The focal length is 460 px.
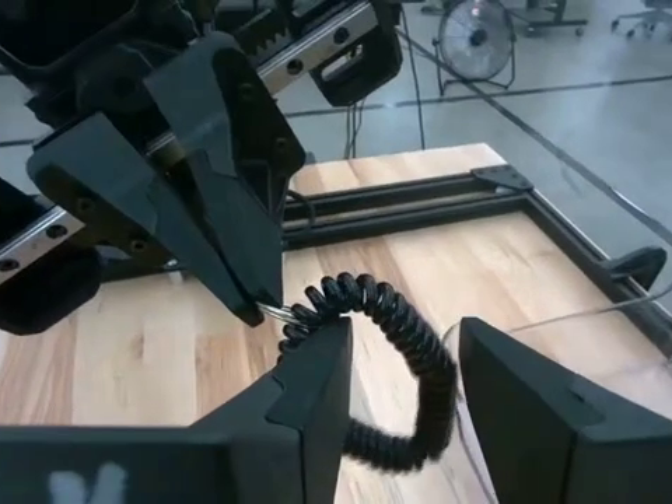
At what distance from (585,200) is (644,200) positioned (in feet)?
0.969

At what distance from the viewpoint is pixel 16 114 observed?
9.181 feet

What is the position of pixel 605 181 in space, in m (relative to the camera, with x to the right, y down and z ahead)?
(1.374, -0.361, 2.236)

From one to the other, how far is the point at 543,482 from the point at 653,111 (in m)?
3.634

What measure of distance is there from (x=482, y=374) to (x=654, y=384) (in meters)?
0.375

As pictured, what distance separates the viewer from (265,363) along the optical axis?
38.9 centimetres

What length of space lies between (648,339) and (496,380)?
0.414m

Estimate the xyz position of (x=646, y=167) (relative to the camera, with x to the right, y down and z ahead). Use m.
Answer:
(1.670, -0.457, 2.345)

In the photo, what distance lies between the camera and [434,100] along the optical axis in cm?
303.3

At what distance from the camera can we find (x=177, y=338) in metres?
0.412

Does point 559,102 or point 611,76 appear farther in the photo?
point 611,76

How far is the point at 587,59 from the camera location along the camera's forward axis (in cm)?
365.9

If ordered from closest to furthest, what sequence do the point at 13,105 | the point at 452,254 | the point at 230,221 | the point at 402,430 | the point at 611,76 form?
the point at 230,221 → the point at 402,430 → the point at 452,254 → the point at 13,105 → the point at 611,76

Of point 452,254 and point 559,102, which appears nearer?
point 452,254

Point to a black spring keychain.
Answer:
(394, 329)

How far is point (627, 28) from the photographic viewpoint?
4.240 metres

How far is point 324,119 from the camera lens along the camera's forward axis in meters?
2.791

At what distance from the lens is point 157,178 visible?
5.07 inches
